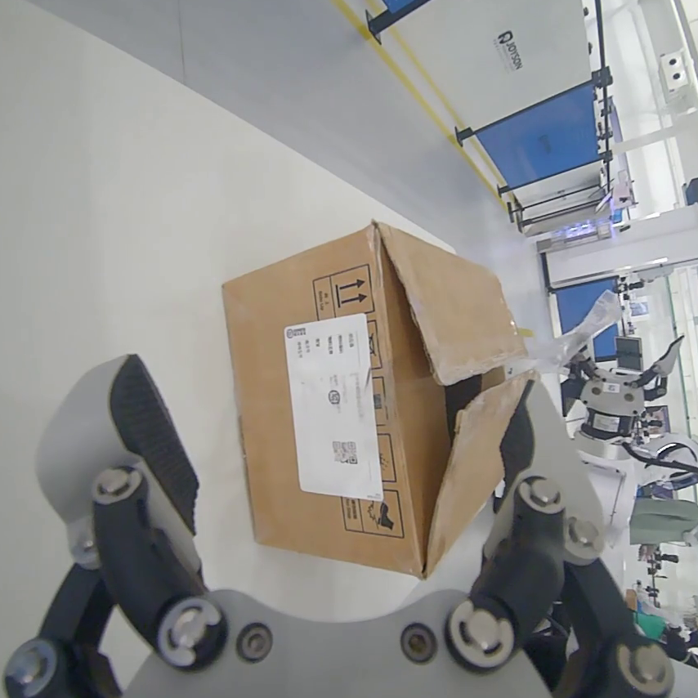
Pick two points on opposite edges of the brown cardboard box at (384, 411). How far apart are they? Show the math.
Real span ≈ 23.5 cm
Endpoints: (362, 230), (405, 571)
Apparent span = √((405 - 362)² + (571 - 230)²) = 344 px
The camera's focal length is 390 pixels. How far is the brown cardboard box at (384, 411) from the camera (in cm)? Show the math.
Distance from the camera = focal length × real span / apparent span = 390 × 23.5 / 344 = 26.6 cm
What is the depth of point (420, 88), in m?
2.451
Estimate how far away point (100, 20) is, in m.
0.865
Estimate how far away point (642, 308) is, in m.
4.875
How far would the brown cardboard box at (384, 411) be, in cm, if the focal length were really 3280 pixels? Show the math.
Distance from the camera = focal length × real span / apparent span = 3280 × 23.5 / 344 = 224.1 cm
